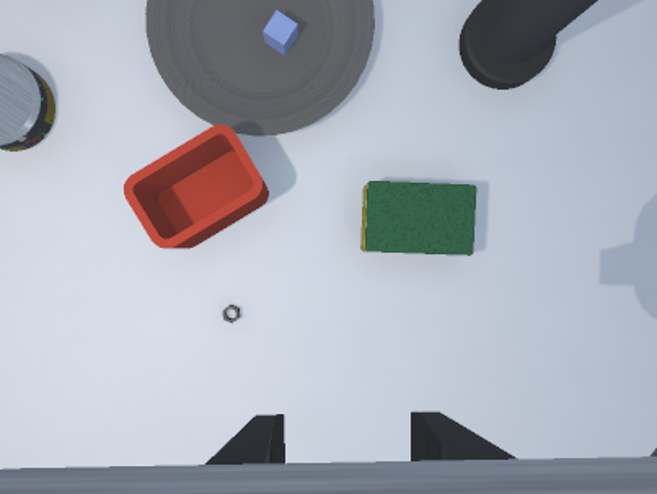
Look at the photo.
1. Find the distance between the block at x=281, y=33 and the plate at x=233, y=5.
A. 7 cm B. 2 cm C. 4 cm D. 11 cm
A
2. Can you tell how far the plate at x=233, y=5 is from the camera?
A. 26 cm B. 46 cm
B
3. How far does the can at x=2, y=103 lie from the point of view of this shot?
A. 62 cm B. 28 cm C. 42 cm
C
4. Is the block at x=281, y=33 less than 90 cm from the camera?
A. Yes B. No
A
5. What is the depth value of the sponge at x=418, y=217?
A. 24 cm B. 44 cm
B
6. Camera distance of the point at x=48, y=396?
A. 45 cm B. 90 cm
A
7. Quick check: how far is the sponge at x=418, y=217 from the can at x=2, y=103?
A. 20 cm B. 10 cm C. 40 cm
C
